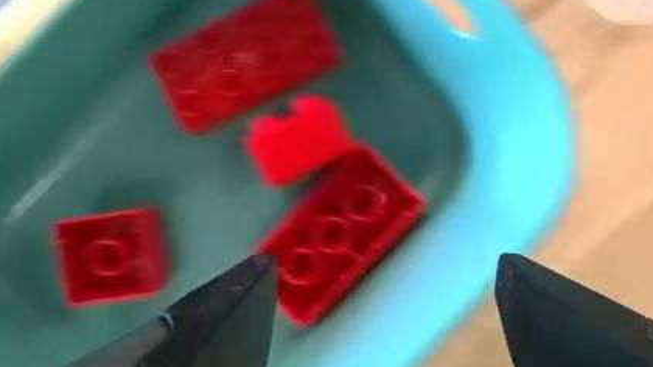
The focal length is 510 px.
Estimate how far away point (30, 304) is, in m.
0.20
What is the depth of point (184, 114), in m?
0.19
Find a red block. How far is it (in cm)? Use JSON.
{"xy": [261, 48], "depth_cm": 18.5}
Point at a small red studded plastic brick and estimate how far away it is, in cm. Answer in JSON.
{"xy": [109, 243], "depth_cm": 18.1}
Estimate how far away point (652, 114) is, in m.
0.21
